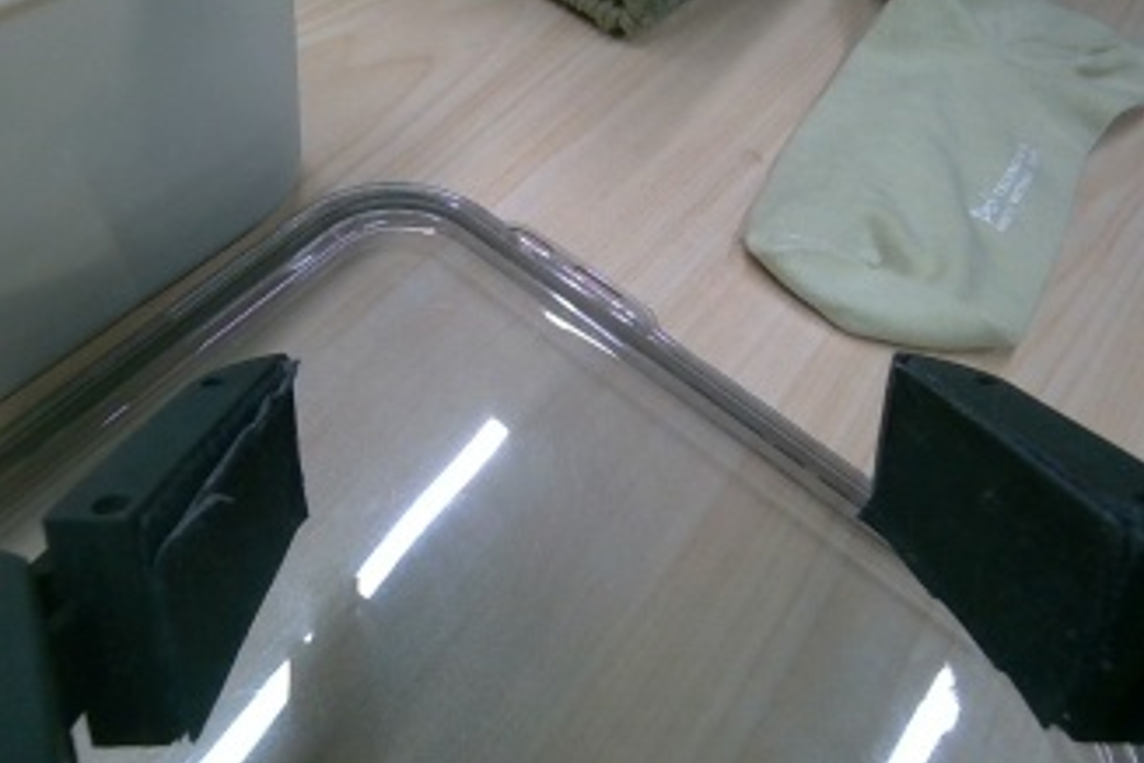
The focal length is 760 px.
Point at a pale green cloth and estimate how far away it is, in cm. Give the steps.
Position in the image: (907, 215)
Edges: (827, 93), (1066, 225)
Apparent size = sqrt((1066 - 827)^2 + (225 - 93)^2) = 273 px
True size: about 7.6 cm
Distance from the camera = focal length * true size / apparent size = 760 * 7.6 / 273 = 21.2 cm
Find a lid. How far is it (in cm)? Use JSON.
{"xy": [589, 582], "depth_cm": 14.1}
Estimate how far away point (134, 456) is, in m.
0.07
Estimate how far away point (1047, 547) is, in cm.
6.8
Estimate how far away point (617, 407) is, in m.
0.16
